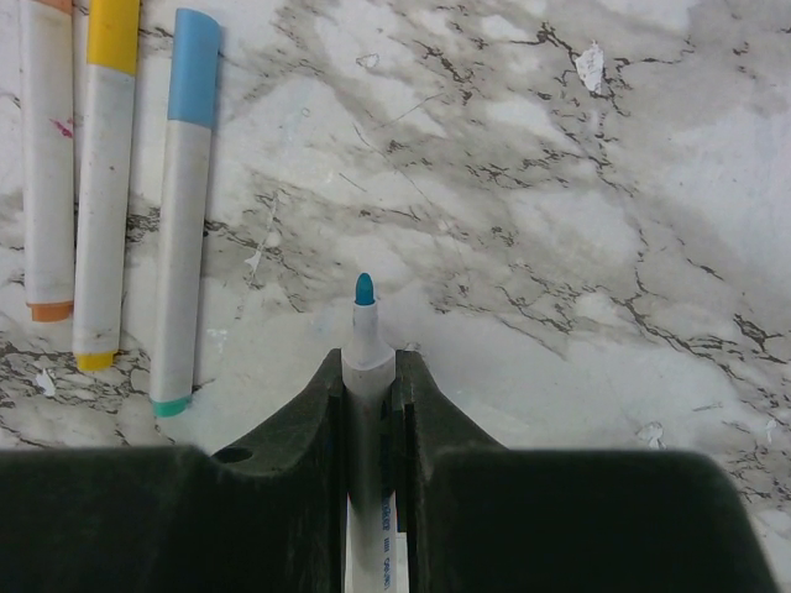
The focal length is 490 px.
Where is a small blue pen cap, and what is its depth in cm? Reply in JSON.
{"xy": [195, 37], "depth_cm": 13.6}
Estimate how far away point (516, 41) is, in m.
0.14
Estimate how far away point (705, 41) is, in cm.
14.2
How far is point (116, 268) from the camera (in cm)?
15.3
